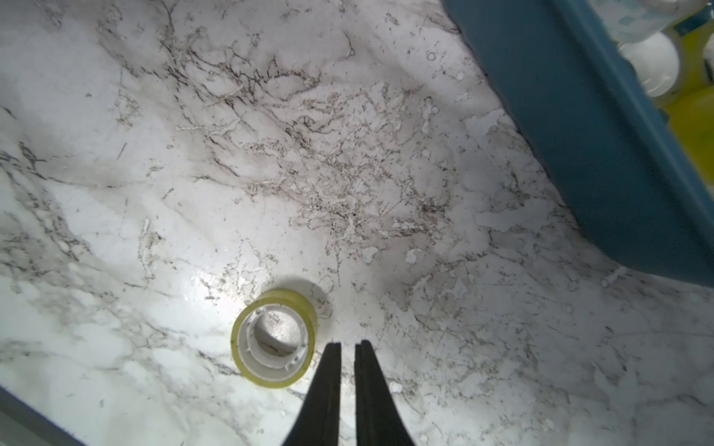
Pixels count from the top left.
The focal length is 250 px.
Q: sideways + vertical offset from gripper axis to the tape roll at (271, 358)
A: left: 0.044 m / down: 0.040 m
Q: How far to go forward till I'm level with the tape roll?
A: ~0.029 m
